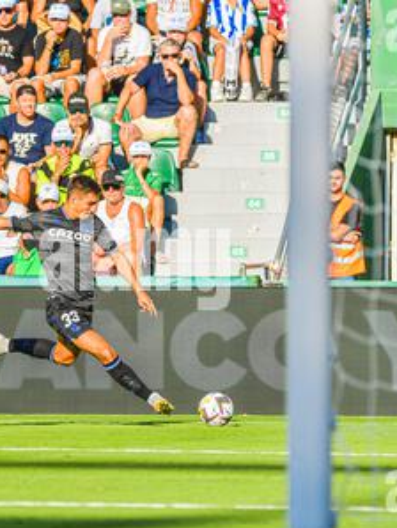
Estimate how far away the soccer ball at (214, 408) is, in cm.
1460.9
